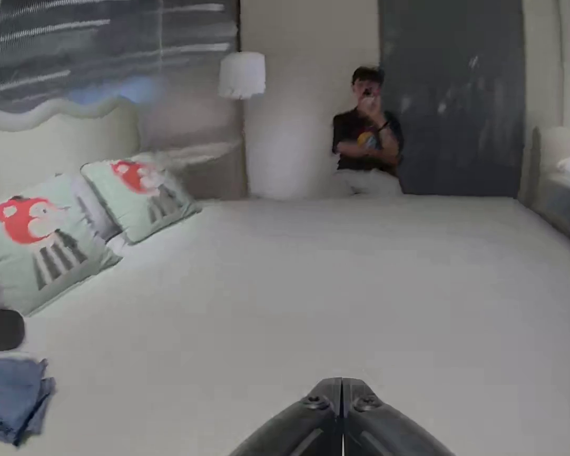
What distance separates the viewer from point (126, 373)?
0.41m

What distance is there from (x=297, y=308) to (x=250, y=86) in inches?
81.19

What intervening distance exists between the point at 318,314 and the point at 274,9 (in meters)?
3.12

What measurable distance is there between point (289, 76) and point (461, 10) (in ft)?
5.85

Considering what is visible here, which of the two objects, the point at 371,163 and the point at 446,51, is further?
the point at 446,51

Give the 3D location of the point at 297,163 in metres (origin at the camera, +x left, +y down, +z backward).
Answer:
(-0.111, -0.642, -2.956)

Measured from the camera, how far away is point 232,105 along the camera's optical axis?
9.019 feet

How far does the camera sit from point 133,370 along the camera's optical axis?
41.6cm

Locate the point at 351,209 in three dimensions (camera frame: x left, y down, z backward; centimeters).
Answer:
(-25.6, -7.2, -114.0)

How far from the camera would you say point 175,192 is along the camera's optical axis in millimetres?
1277

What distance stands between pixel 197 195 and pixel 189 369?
200.0 cm

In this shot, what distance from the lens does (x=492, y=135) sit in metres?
2.28

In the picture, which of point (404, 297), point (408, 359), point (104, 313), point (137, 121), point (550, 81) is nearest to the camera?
point (408, 359)

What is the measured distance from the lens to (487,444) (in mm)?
210

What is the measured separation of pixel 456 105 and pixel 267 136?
73.13 inches

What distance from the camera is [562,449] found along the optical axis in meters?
0.16

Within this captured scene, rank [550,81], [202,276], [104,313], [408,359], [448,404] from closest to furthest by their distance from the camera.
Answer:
[448,404] → [408,359] → [104,313] → [202,276] → [550,81]

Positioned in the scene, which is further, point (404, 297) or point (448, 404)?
point (404, 297)

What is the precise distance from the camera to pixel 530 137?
83.86 inches

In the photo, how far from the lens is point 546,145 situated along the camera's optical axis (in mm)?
1925

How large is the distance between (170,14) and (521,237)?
2.50 m

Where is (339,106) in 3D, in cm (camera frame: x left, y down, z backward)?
(-47.5, -115.5, -266.7)

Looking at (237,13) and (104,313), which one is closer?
(104,313)
